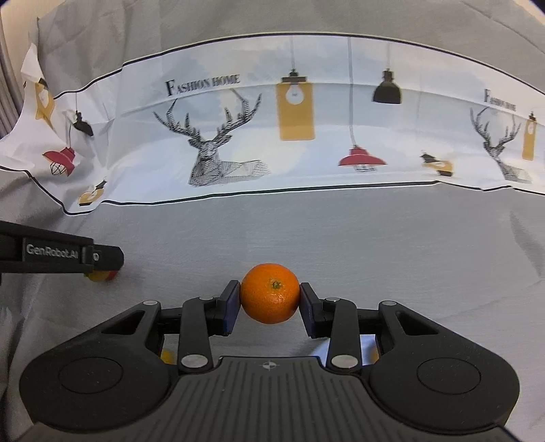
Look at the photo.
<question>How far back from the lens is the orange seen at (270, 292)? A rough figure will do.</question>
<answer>13 centimetres.</answer>
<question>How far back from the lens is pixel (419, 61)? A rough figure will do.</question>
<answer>32 centimetres.</answer>
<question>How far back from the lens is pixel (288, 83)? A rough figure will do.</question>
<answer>38 centimetres.</answer>
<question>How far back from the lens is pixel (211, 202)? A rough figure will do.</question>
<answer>35 centimetres.</answer>
